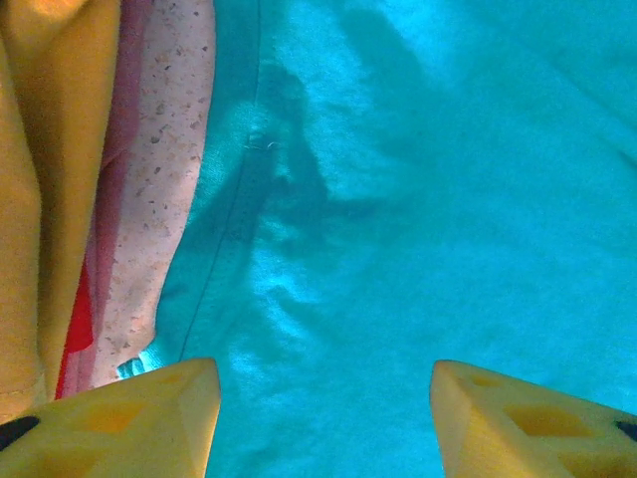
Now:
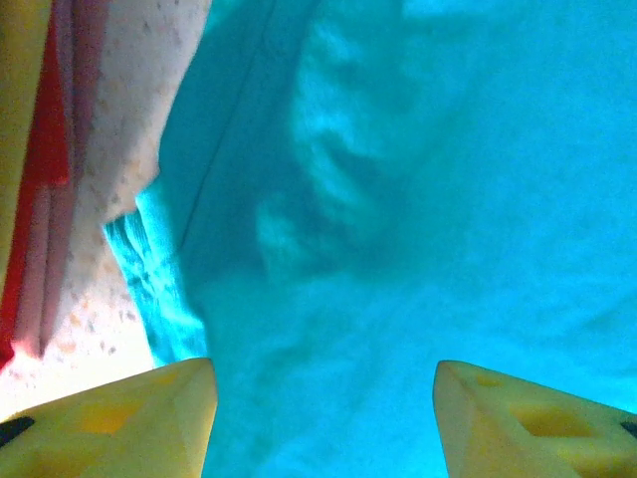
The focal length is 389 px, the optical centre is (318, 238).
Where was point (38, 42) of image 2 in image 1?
[76, 273]
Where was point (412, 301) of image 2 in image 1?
[356, 405]
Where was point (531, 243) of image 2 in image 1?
[447, 353]
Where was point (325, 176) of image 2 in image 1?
[279, 317]
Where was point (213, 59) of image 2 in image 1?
[192, 243]
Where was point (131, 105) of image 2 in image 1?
[136, 278]
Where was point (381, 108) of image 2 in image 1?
[316, 265]
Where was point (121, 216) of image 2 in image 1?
[130, 360]
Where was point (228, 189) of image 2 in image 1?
[207, 333]
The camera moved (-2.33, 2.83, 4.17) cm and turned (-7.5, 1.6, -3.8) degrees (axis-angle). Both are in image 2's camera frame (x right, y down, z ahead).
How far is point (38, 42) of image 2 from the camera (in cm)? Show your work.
Same point in image 1: (76, 273)
Lens distortion: small
Corrected for the turn = (76, 273) rotated by (7.5, -1.6, 3.8) degrees = (61, 205)
Disparity in y = 205 - 42 = 163 px
Pixels from centre = 205 - 238 = -33 px
Depth = (focal length * move down - pixels from centre * move ahead) / disparity = (389 * 2.83 - (-33) * 4.17) / 163 = (1100.87 - (-137.61)) / 163 = 1238.48 / 163 = 7.6 cm
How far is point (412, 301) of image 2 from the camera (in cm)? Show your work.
Same point in image 1: (356, 405)
Lens distortion: small
Corrected for the turn = (356, 405) rotated by (7.5, -1.6, 3.8) degrees = (335, 349)
Disparity in x = 335 - 412 = -77 px
Pixels from centre = 335 - 318 = 17 px
Depth = (focal length * move right - pixels from centre * move ahead) / disparity = (389 * (-2.33) - 17 * 4.17) / (-77) = (-906.37 - 70.89) / (-77) = -977.26 / (-77) = 12.7 cm
